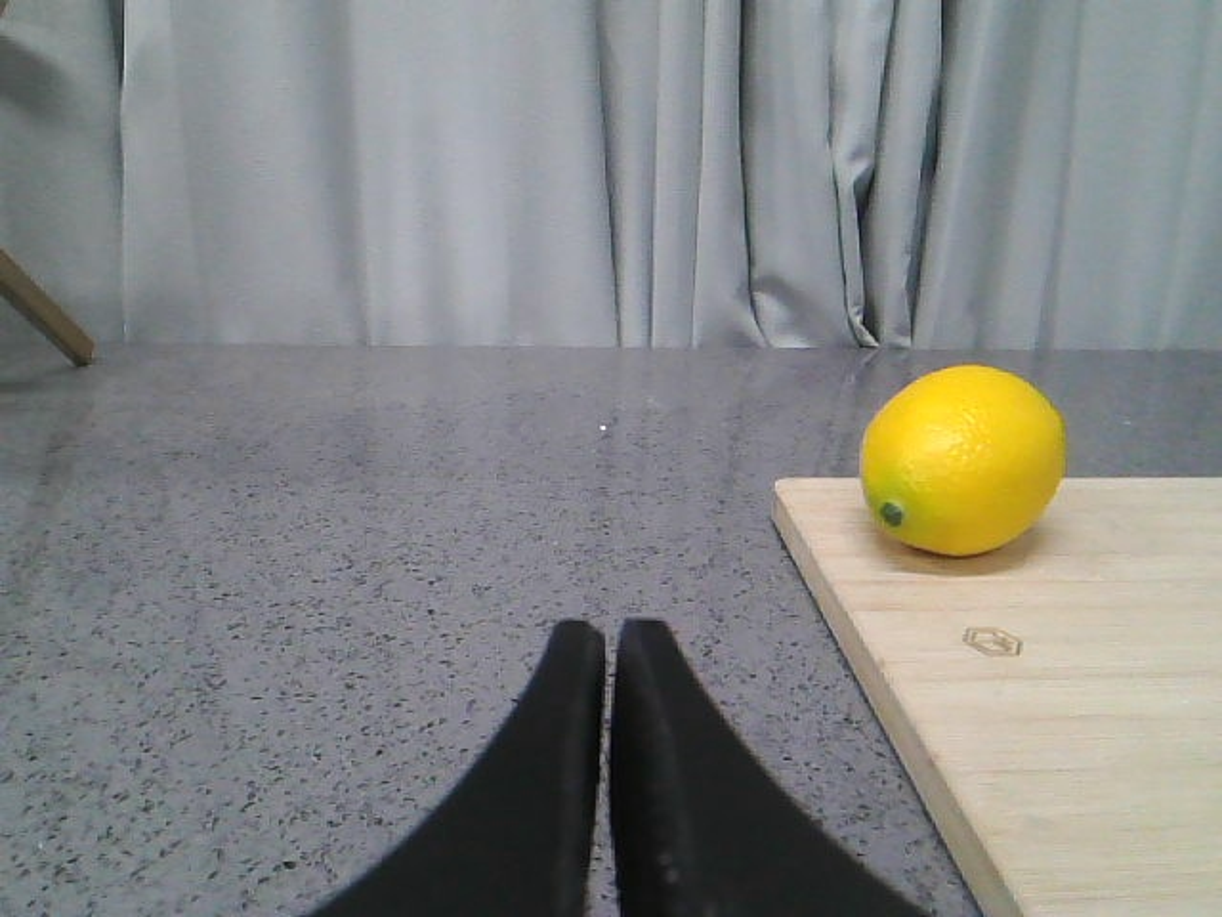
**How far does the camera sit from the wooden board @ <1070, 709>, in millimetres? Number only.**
266

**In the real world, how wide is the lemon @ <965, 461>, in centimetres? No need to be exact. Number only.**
7

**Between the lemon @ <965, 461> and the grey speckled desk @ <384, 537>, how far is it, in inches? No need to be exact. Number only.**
9

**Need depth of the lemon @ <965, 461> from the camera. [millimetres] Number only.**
326

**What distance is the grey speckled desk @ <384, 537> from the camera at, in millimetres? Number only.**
407

